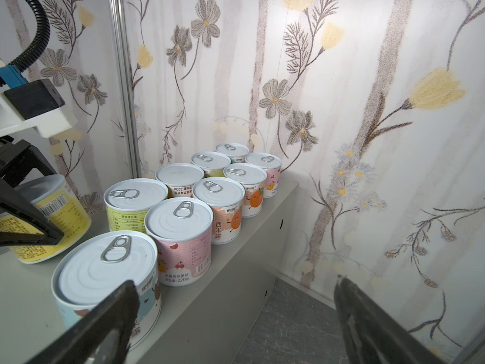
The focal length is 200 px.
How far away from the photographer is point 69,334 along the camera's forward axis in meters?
0.06

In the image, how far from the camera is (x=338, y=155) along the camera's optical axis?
53.4cm

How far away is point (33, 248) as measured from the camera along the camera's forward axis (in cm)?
21.0

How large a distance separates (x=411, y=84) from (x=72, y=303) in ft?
1.97

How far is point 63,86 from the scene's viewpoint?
0.63 meters

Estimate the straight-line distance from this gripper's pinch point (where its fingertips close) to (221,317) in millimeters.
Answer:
258

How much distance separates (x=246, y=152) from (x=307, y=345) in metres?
0.47

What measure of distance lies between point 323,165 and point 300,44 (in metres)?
0.29

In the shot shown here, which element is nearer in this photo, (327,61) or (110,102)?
(327,61)

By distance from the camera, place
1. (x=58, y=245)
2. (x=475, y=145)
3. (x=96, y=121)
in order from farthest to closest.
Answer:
1. (x=96, y=121)
2. (x=475, y=145)
3. (x=58, y=245)

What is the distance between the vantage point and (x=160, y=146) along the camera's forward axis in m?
0.84

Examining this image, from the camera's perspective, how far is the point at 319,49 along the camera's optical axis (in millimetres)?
476

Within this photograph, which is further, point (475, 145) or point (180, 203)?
point (475, 145)

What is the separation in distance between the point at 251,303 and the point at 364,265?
351 millimetres

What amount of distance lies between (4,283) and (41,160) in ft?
0.42

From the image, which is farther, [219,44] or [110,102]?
[110,102]

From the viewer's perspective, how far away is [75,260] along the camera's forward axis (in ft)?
0.56

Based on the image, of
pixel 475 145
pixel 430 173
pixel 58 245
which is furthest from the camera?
pixel 430 173

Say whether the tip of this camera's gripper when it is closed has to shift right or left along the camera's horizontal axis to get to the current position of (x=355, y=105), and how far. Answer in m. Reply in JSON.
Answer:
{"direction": "right", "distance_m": 0.266}

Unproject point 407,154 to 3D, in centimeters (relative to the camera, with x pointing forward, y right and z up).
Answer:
(46.6, 36.4, 5.8)

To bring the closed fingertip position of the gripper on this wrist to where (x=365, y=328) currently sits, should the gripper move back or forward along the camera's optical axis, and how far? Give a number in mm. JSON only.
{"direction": "back", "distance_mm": 21}

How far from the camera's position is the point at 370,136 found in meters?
0.49

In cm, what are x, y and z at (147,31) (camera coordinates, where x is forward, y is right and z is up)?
(67.7, -32.8, 48.3)

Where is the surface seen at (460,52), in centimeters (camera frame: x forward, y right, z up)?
(37.4, 39.3, 22.1)

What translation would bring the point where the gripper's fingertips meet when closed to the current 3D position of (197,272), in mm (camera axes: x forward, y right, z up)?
(137, -47, -48)

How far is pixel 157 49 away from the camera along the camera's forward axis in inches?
26.87
